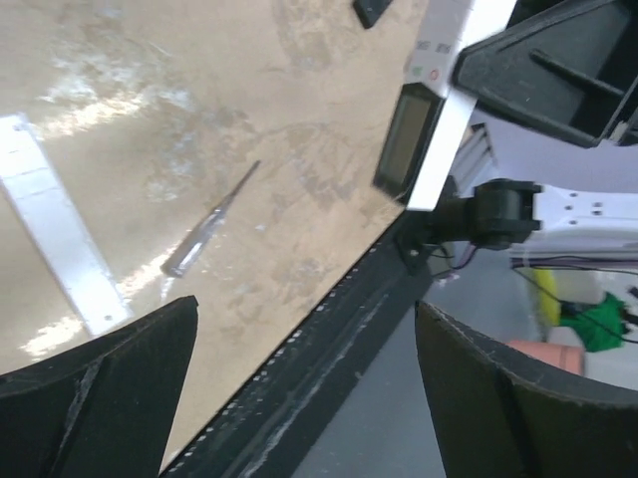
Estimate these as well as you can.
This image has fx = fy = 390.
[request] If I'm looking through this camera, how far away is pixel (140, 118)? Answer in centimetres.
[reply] 29.1 cm
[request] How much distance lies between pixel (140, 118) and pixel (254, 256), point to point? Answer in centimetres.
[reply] 15.0 cm
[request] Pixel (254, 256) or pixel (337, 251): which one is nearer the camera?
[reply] pixel (254, 256)
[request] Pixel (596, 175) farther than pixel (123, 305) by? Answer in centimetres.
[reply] 41.4 cm
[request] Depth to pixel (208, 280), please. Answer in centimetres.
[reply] 33.0 cm
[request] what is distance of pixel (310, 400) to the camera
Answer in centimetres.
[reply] 40.3 cm
